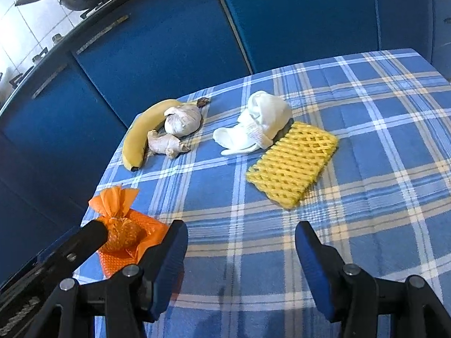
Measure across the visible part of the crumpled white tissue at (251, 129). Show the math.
Real size: about 8.2 cm
Opposite edges: (226, 155), (282, 99)
Size in pixels = sqrt((282 - 226)^2 + (155 - 99)^2) = 79 px
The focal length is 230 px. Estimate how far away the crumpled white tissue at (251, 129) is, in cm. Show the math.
Distance from the camera = focal length * real size / size in pixels = 230 * 8.2 / 79 = 23.9 cm
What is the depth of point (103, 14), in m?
0.37
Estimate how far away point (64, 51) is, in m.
0.39
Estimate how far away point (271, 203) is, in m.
0.20
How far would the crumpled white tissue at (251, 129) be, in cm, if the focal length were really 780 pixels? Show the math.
Distance from the camera = focal length * real size / size in pixels = 780 * 8.2 / 79 = 81.0 cm
